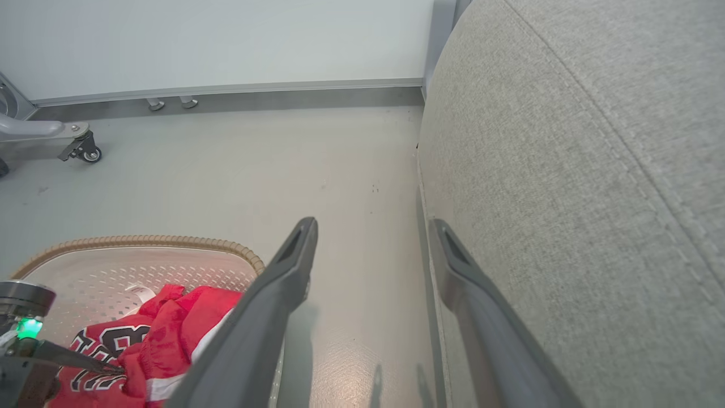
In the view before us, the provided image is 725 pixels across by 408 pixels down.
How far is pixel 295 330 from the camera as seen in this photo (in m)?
0.359

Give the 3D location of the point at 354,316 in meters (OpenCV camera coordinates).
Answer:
(-0.011, 0.150, 0.368)

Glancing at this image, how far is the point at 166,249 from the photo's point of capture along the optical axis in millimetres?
286

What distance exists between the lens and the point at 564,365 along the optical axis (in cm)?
10.3

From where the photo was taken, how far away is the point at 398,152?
0.549m

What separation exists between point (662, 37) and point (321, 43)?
50.5 cm

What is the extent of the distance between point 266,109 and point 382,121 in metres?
0.274

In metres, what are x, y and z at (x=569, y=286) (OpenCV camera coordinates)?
(0.082, 0.033, 0.108)

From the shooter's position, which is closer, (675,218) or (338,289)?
(675,218)

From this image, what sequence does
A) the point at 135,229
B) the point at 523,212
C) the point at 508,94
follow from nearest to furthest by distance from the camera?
the point at 523,212 → the point at 508,94 → the point at 135,229

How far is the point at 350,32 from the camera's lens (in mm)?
506

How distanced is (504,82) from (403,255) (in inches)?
11.45

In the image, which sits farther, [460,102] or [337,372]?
[337,372]

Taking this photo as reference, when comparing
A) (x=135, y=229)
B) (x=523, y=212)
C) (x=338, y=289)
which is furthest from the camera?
(x=135, y=229)

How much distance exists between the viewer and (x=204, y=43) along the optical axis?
513 mm

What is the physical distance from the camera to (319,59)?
0.546 meters

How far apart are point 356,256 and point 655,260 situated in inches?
13.89

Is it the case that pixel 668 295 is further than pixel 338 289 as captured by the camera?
No

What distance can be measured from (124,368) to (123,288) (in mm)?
109

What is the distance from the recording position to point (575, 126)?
127 millimetres

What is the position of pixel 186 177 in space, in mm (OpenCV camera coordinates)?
(-340, -50, 528)

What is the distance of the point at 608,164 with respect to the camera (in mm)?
111

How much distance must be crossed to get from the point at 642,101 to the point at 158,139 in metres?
0.755
